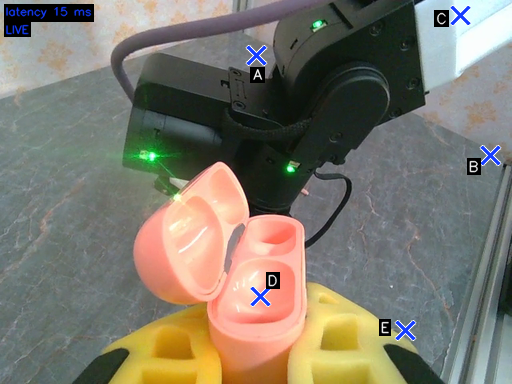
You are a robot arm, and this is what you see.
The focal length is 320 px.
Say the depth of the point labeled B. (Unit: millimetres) 596 millimeters
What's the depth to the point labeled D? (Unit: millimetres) 75 millimeters
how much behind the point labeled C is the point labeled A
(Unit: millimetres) 610 millimeters
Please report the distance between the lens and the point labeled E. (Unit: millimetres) 336 millimeters
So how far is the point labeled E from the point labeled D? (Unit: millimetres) 331 millimeters
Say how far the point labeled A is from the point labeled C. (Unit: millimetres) 664 millimeters
